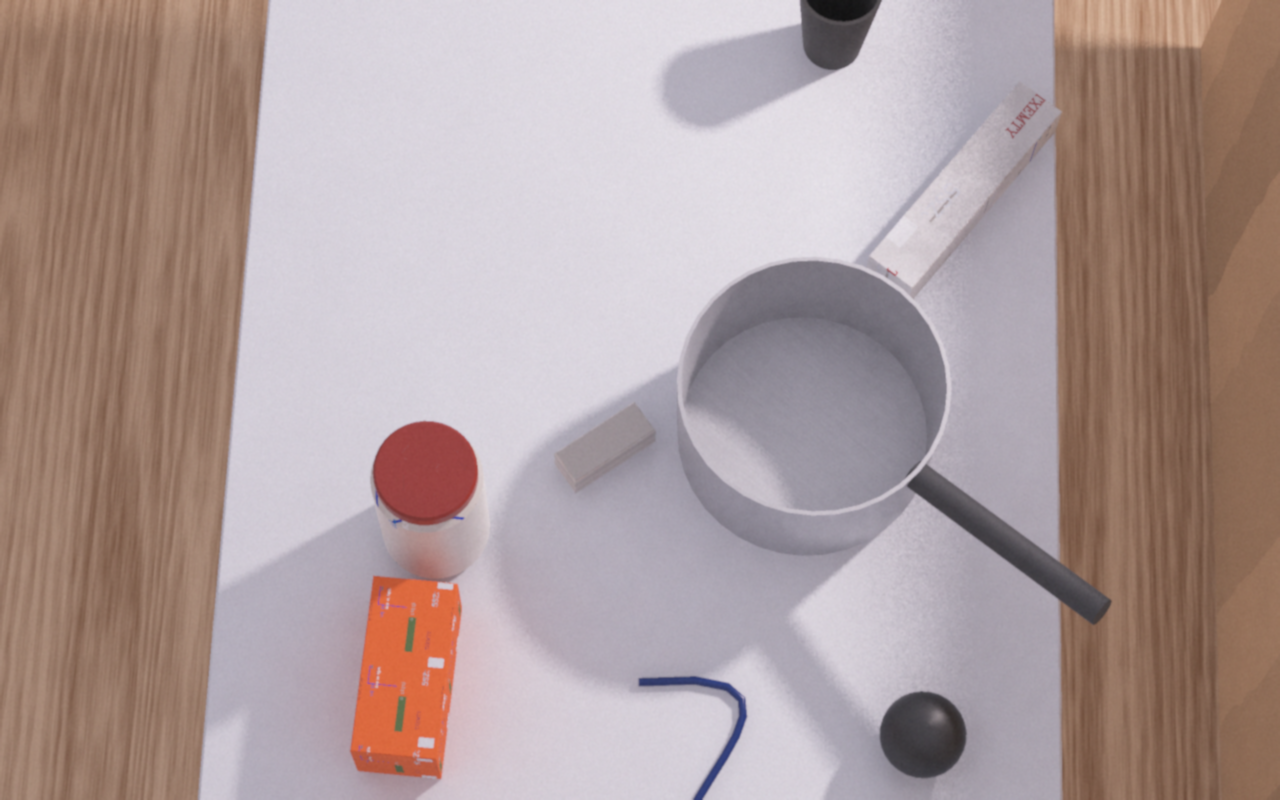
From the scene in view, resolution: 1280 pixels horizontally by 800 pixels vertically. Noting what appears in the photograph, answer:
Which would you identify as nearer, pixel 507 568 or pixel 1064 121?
pixel 507 568

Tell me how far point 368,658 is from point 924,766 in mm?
408

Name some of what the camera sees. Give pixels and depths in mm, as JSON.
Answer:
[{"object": "jar", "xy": [430, 499], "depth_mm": 2046}, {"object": "box", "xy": [406, 677], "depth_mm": 2084}]

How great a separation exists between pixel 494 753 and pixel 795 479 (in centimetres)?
30.9

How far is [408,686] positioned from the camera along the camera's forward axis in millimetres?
2081

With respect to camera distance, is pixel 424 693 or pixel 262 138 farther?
pixel 262 138

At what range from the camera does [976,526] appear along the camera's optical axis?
2.07 m

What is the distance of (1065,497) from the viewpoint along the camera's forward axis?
117.97 inches

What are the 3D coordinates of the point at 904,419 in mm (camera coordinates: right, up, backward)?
(203, -15, -2221)

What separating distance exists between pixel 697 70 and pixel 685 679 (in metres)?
0.50

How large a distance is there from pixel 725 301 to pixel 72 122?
1200 millimetres

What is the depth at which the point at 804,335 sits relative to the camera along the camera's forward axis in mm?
2243

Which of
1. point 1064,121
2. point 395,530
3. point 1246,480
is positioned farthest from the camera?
point 1064,121

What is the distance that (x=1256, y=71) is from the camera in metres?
2.87

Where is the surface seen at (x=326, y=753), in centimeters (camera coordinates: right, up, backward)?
(-23.1, -26.0, -213.5)

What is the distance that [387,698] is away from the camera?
6.819ft

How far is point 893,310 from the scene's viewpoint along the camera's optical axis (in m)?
2.17

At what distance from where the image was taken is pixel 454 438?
206.1 centimetres
